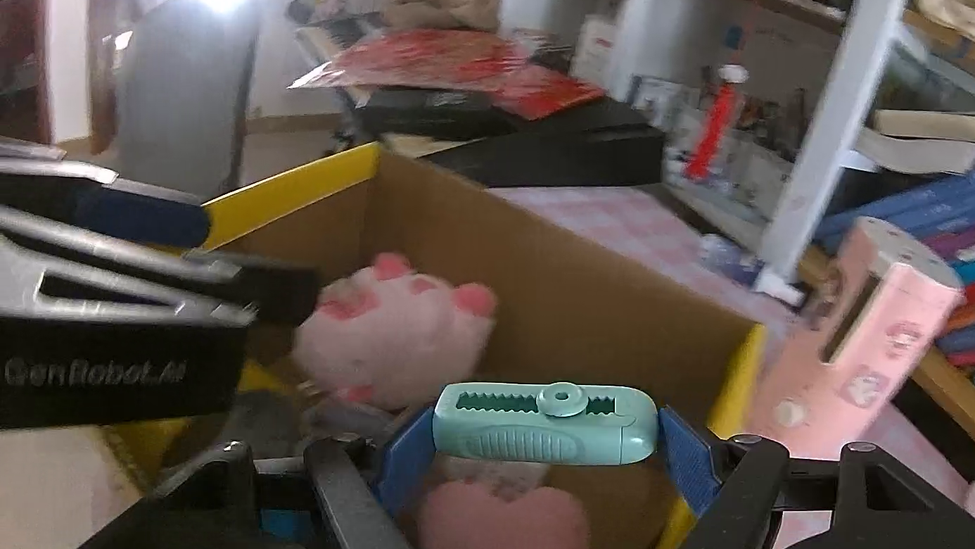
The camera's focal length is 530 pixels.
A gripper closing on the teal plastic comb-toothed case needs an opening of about 0.02 m.
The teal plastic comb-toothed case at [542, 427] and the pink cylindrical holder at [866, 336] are 0.22 m apart.
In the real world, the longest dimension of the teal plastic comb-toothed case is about 0.06 m.
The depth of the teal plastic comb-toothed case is 0.13 m.
